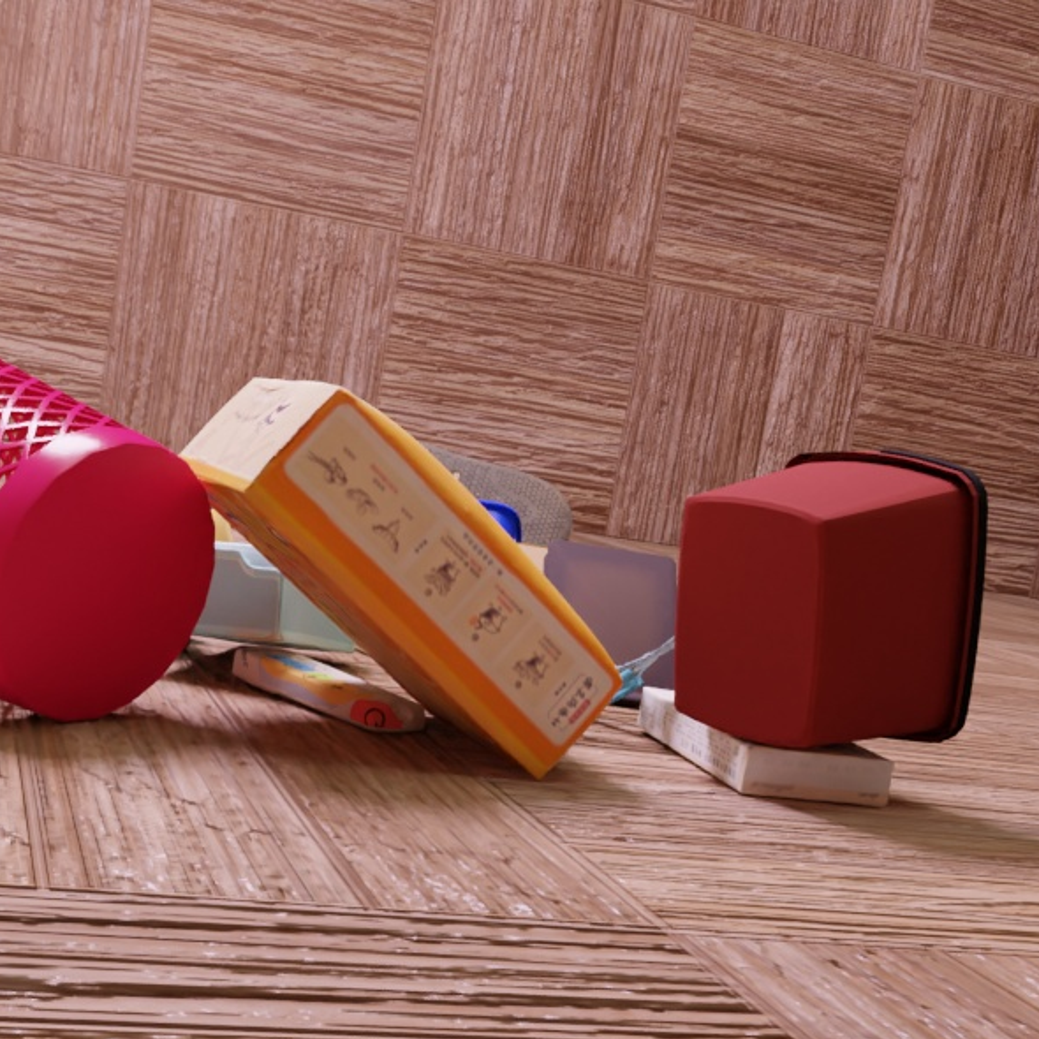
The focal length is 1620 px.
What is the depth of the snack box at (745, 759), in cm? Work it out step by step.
Edges: (638, 722), (889, 796)
True span ≈ 13.8 cm
Apparent span = √((889 - 638)² + (796 - 722)²) = 262 px
Depth = focal length · true span / apparent span = 1620 · 13.8 / 262 = 85.3 cm
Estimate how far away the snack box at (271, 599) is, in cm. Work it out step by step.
Edges: (195, 625), (355, 649)
True span ≈ 9.2 cm
Apparent span = √((355 - 195)² + (649 - 625)²) = 162 px
Depth = focal length · true span / apparent span = 1620 · 9.2 / 162 = 92.0 cm
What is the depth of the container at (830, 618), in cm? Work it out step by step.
Edges: (676, 601), (981, 601)
True span ≈ 15.7 cm
Apparent span = 981 - 676 = 305 px
Depth = focal length · true span / apparent span = 1620 · 15.7 / 305 = 83.4 cm
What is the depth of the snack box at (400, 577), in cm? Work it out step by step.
Edges: (233, 396), (584, 733)
True span ≈ 23.0 cm
Apparent span = √((584 - 233)² + (733 - 396)²) = 487 px
Depth = focal length · true span / apparent span = 1620 · 23.0 / 487 = 76.5 cm
